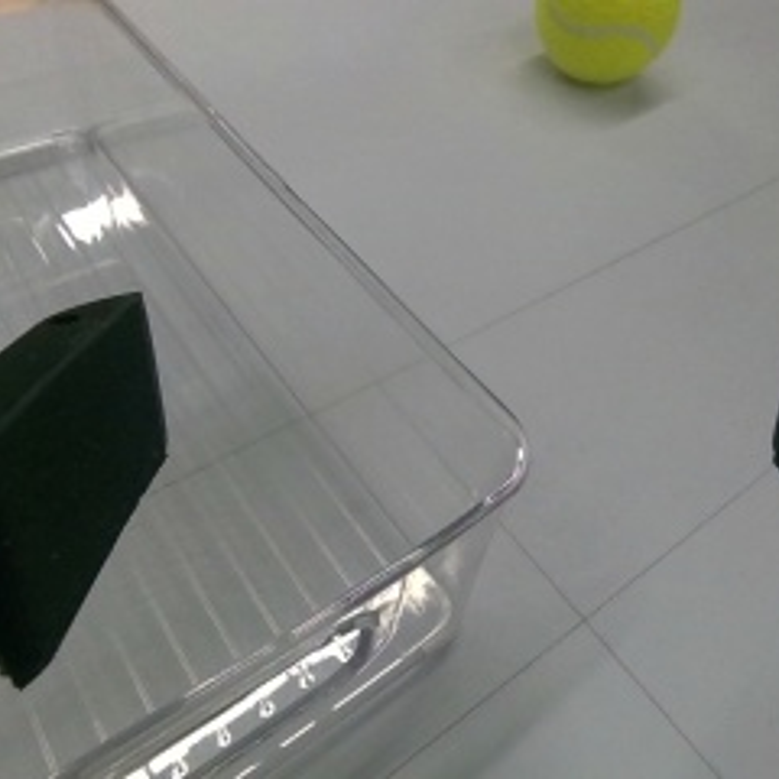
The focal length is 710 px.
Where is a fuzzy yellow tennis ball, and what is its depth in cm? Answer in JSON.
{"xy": [605, 37], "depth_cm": 31.2}
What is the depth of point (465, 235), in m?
0.267
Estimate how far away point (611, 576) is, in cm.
18.4
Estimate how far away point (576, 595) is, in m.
0.179
